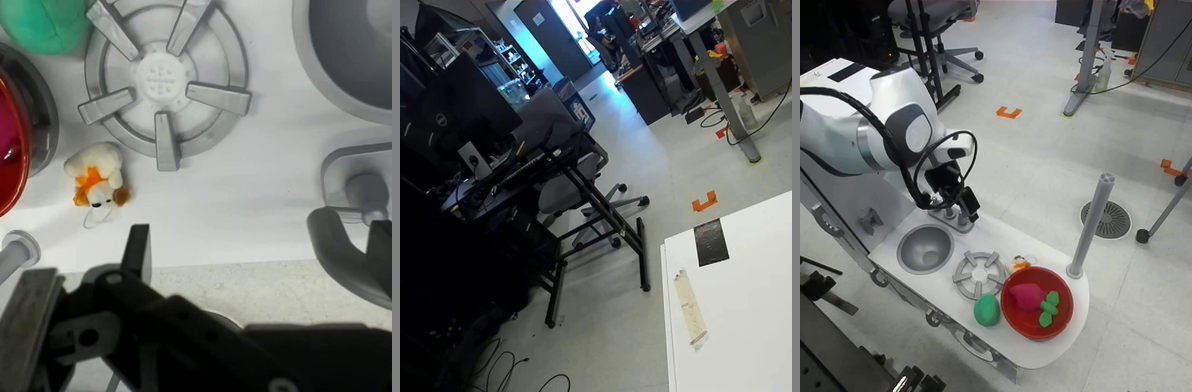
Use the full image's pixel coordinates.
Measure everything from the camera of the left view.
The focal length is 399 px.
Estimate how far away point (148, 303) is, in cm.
9.9
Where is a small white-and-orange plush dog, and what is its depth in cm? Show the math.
Pixel: (96, 175)
Endpoints: (89, 146), (102, 205)
Size in pixels = sqrt((102 - 89)^2 + (205 - 146)^2) = 60 px
True size: about 5.1 cm
Distance = focal length * true size / size in pixels = 399 * 5.1 / 60 = 33.9 cm
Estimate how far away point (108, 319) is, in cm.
11.1
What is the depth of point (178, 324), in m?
0.09
